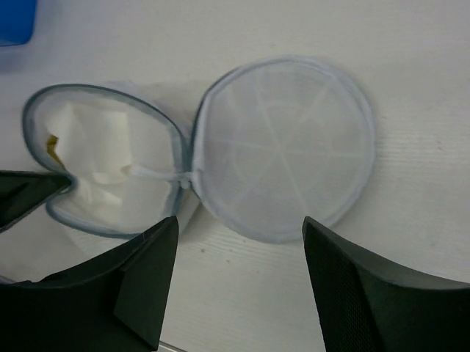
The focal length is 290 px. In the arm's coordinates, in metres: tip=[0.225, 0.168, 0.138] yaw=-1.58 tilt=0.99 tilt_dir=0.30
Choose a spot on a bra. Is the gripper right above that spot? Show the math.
Bra: at (103, 157)
Spot straight below the gripper: (298, 205)
Error right in the picture ≈ -0.152 m
Error up in the picture ≈ 0.044 m
Picture right, in the arm's axes = (cos(yaw), sin(yaw)) = (cos(-1.58), sin(-1.58)) = (-0.009, -1.000)
Picture up, in the arm's axes = (-sin(yaw), cos(yaw)) = (1.000, -0.009)
Move = error right × picture right + error up × picture up = -0.152 × (-0.009, -1.000) + 0.044 × (1.000, -0.009) = (0.045, 0.152) m
New position = tip + move = (0.225, 0.168) + (0.045, 0.152) = (0.270, 0.320) m
Distance to move = √(0.045² + 0.152²) = 0.159 m
Lined up (within 0.02 m)? 0.159 ≥ 0.02, so no
